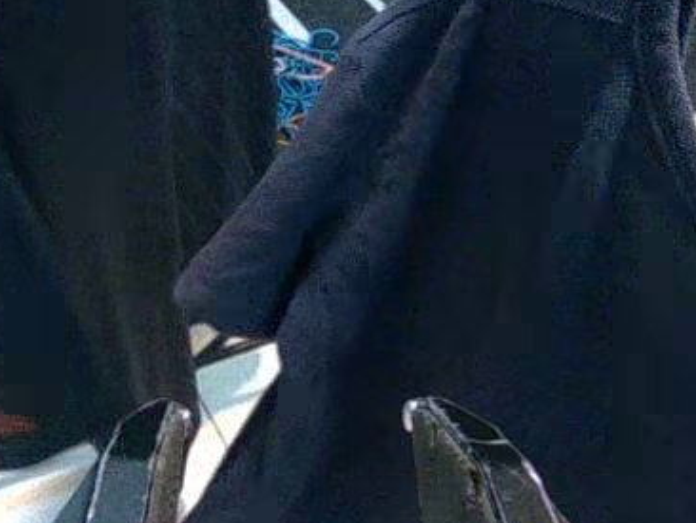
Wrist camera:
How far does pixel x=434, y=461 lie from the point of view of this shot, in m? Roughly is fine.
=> 0.10 meters.
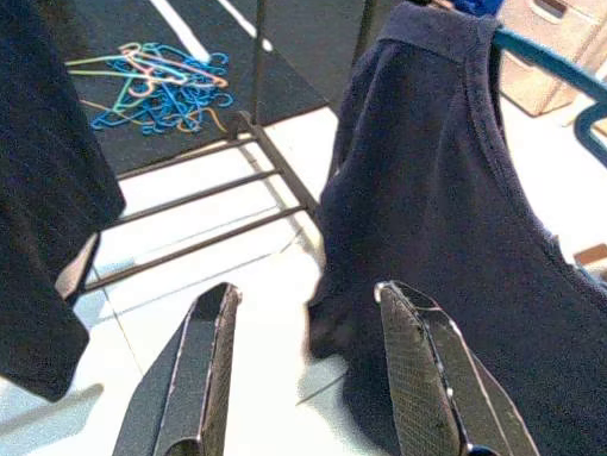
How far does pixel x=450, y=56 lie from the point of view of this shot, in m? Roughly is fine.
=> 0.24 meters.
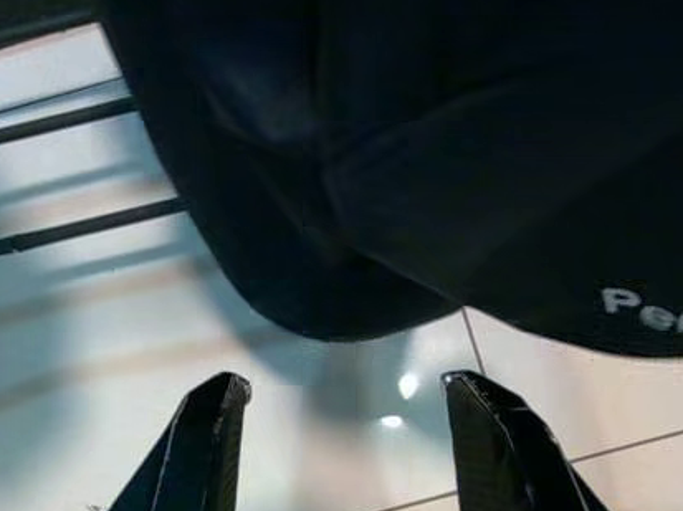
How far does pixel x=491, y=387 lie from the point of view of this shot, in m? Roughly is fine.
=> 0.10 meters.
